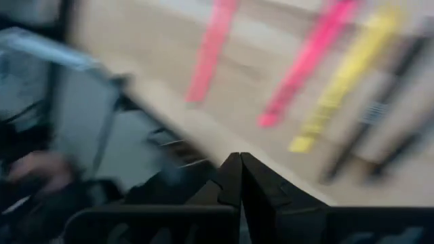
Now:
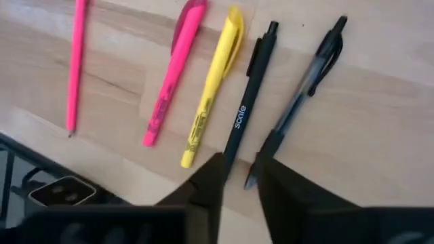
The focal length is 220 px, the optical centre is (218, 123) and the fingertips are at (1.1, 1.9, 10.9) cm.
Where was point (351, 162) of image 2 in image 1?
out of view
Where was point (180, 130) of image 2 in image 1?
[300, 116]
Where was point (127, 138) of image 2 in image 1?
[243, 116]
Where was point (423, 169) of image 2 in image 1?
out of view
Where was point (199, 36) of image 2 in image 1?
[342, 31]
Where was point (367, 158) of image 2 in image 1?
out of view
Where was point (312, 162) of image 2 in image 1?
out of view
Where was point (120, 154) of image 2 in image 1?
[230, 130]
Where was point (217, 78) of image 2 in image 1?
[356, 72]
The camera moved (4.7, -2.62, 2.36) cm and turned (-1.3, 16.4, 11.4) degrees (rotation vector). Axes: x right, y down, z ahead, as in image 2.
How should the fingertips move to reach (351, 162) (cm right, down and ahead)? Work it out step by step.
In image 1: out of view, so can't triangulate
Depth by eye: about 16.1 cm
Right of the camera: about 9.9 cm
Down from the camera: about 2.9 cm
Offset = (right, down, depth) - fingertips = (9.9, 2.9, 16.1) - (1.1, 1.9, 10.9) = (8.8, 1.0, 5.2) cm
Between the fingers? no
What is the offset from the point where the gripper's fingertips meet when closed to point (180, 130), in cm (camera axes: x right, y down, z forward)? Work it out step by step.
In image 1: (300, 116)
Lens distortion: small
With the camera's turn undone = (300, 116) rotated by (1.3, -16.4, -11.4) degrees = (231, 102)
Shift in x = 231 - 180 = 51 px
Pixels from centre = 231 - 218 = 13 px
Depth = (focal length * move right - pixels from centre * move ahead) / shift = (220 * 4.7 - 13 * 2.36) / 51 = (1034 - 30.68) / 51 = 1003.32 / 51 = 19.7 cm
Right of the camera = (x - centre x) * depth / focal length = (180 - 218) * 19.7 / 220 = -3.4 cm
Down from the camera = (y - centre y) * depth / focal length = (130 - 123) * 19.7 / 220 = 0.6 cm
Offset = (right, down, depth) - fingertips = (-3.4, 0.6, 19.7) - (1.1, 1.9, 10.9) = (-4.5, -1.3, 8.8) cm
Between the fingers? no
